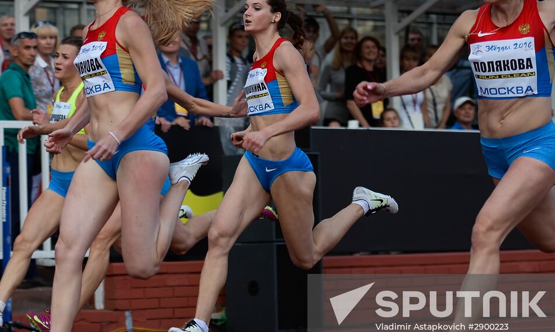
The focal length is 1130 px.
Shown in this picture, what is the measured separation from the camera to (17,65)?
10.9m

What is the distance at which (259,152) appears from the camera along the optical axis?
7.88 metres

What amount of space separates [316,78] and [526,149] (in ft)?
22.6

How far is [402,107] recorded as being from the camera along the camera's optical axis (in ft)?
42.7

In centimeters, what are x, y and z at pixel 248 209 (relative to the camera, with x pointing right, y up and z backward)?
(-20, -30, -781)

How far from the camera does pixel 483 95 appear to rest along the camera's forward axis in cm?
679

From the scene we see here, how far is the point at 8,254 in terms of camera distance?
964 centimetres

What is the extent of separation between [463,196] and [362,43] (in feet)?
6.84

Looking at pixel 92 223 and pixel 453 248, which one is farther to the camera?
pixel 453 248

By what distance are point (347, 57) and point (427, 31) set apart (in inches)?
146

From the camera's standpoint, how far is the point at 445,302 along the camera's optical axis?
41.5 feet

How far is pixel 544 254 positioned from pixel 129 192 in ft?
27.2

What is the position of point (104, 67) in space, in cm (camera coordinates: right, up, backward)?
(-100, 57, -650)

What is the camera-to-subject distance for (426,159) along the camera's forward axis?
12.5m

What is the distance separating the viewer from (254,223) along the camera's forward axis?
10.8 meters

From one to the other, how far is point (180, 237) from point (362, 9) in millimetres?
8621

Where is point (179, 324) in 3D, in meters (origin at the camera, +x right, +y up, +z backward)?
(-0.97, -1.56, -11.13)

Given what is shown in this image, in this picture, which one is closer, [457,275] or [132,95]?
[132,95]

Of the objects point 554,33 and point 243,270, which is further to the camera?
point 243,270

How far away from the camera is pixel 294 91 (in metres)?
7.74

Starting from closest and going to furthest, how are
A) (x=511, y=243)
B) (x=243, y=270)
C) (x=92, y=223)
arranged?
1. (x=92, y=223)
2. (x=243, y=270)
3. (x=511, y=243)

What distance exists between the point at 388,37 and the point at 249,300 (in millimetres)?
4825

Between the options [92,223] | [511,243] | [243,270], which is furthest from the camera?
[511,243]
